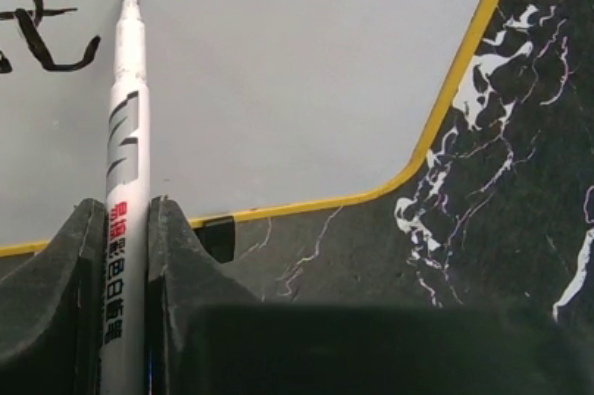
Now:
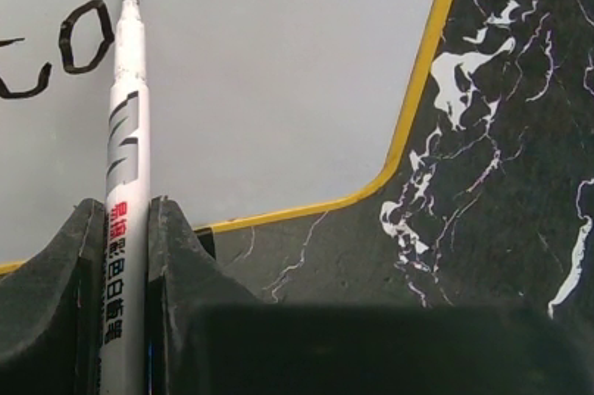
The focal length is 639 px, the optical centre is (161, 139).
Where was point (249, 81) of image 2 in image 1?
[293, 65]
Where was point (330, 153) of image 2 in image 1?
[361, 144]
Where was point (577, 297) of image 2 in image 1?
[580, 300]
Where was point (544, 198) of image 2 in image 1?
[553, 202]
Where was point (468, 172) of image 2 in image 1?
[481, 172]
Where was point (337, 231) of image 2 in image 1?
[352, 225]
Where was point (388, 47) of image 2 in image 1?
[434, 39]
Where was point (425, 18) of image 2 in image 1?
[473, 11]
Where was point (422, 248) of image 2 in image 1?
[434, 246]
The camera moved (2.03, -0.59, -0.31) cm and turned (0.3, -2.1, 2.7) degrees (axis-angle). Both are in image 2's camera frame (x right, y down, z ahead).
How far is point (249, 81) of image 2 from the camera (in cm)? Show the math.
In image 1: (293, 65)
Lens distortion: small
With the camera's turn undone = (293, 65) rotated by (-0.3, 2.1, -2.7) degrees = (314, 61)
Shift in x = 314 − 249 = 65 px
Pixels from centre = 314 − 161 = 153 px
Depth = (focal length × move right − pixels from centre × move ahead) / shift = (639 × 2.03 − 153 × (-0.31)) / 65 = (1297.17 − (-47.43)) / 65 = 1344.6 / 65 = 20.7 cm
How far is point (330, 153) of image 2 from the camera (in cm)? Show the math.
In image 1: (361, 144)
Lens distortion: small
With the camera's turn undone = (361, 144) rotated by (-0.3, 2.1, -2.7) degrees = (387, 137)
Shift in x = 387 − 330 = 57 px
Pixels from centre = 387 − 161 = 226 px
Depth = (focal length × move right − pixels from centre × move ahead) / shift = (639 × 2.03 − 226 × (-0.31)) / 57 = (1297.17 − (-70.06)) / 57 = 1367.23 / 57 = 24.0 cm
